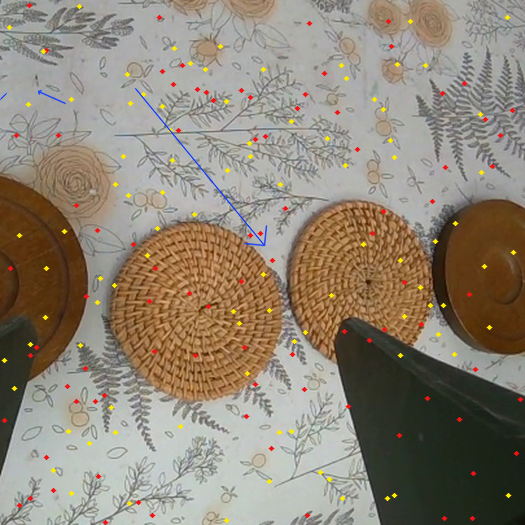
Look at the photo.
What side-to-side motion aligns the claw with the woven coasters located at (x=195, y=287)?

It's 3 mm to the right.

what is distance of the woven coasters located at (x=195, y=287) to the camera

Depth: 282 mm.

